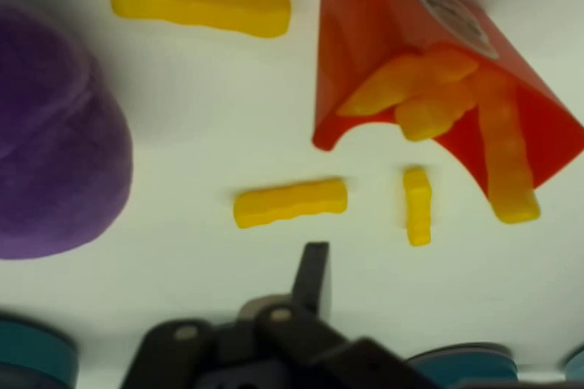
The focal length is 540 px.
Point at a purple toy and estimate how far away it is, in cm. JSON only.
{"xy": [12, 143], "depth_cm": 13.9}
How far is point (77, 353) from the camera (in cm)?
33.3
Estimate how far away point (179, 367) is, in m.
0.098
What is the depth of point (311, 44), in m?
0.195
